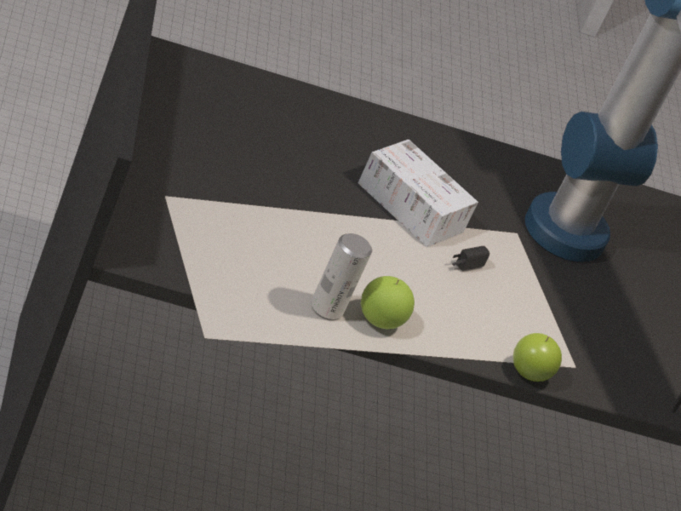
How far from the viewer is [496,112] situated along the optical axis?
528.0 centimetres

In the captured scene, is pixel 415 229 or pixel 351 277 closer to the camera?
pixel 351 277

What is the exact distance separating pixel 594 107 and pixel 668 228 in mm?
1604

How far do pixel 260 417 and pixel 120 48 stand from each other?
0.879 m

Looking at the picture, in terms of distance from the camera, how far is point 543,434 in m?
4.455

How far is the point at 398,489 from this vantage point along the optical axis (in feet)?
13.755

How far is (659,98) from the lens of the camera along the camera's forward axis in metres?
3.535

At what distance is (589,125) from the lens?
3.588m

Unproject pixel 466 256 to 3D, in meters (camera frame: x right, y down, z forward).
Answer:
(0.199, 0.002, 3.561)

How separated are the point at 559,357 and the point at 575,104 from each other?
210.4cm

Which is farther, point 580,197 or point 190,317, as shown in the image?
point 190,317

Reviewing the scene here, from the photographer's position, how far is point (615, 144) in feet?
11.762

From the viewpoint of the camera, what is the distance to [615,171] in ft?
11.822

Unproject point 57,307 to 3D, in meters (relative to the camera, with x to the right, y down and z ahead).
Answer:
(-0.431, 0.080, 3.420)

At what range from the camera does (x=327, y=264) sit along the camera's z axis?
10.967ft

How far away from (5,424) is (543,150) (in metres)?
1.858

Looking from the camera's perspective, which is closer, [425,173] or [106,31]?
[425,173]
